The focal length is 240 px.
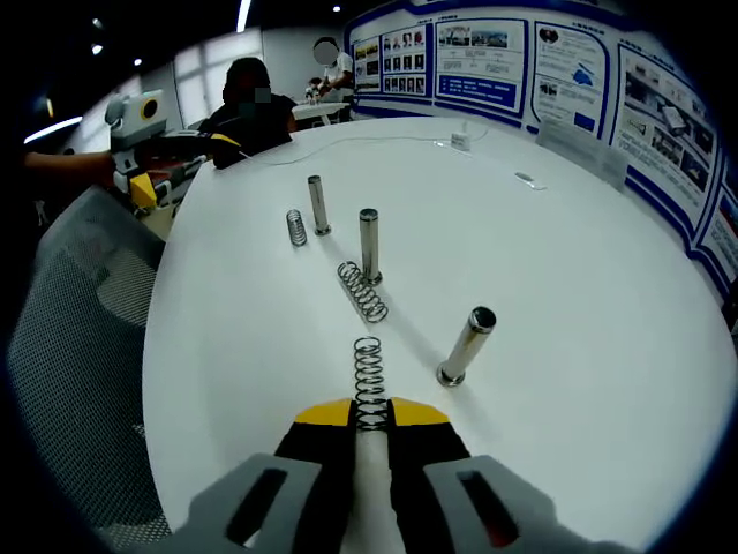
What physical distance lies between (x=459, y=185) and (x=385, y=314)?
0.254 meters

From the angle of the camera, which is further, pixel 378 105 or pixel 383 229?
pixel 378 105

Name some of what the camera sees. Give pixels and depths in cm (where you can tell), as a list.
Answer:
- grey mesh chair [81,346]
- leaning pin [465,346]: 9.7 cm

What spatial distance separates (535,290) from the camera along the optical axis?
0.566ft

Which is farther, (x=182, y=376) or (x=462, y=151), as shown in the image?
(x=462, y=151)

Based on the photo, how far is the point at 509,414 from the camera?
109 millimetres

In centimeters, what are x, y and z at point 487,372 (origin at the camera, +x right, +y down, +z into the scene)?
(6.9, 5.3, 12.9)

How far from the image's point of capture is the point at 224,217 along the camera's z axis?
0.276m

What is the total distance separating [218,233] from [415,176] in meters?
0.284

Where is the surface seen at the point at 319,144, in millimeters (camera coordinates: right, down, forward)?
(-129, -339, 505)

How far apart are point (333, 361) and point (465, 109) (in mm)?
2805

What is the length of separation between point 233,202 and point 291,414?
1.052 ft

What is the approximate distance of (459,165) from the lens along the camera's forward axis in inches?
14.86

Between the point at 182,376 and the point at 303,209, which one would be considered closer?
the point at 182,376

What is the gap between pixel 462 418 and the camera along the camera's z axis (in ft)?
0.366

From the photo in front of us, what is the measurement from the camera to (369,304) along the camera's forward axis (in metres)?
0.168

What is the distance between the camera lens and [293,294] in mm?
177

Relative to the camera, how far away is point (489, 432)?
0.340ft
